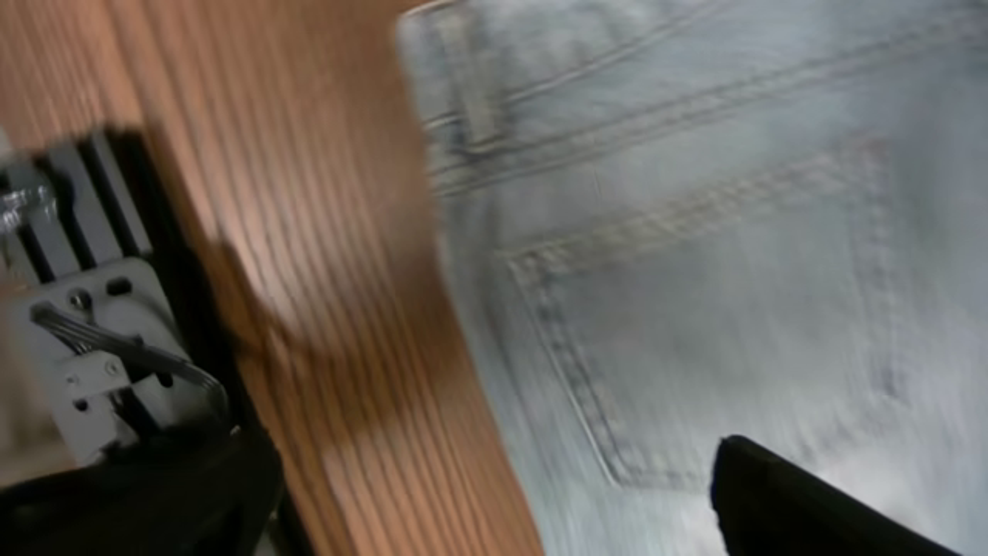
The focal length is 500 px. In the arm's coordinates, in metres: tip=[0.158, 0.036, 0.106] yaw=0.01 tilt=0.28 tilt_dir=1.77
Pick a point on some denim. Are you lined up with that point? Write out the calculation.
Denim: pixel (707, 156)
Spot straight below the gripper: (509, 310)
Gap right in the picture ≈ 0.076 m
Gap up in the picture ≈ 0.063 m
Picture right, in the arm's axes = (cos(yaw), sin(yaw)) = (cos(0.01), sin(0.01)) = (1.000, 0.010)
Picture up, in the arm's axes = (-sin(yaw), cos(yaw)) = (-0.010, 1.000)
Move = gap right × picture right + gap up × picture up = 0.076 × (1.000, 0.010) + 0.063 × (-0.010, 1.000) = (0.075, 0.064) m
Target = tip + move = (0.158, 0.036) + (0.075, 0.064) = (0.233, 0.100) m
Length of the move = √(0.075² + 0.064²) = 0.099 m
Lined up (within 0.02 m)? 0.099 ≥ 0.02, so no
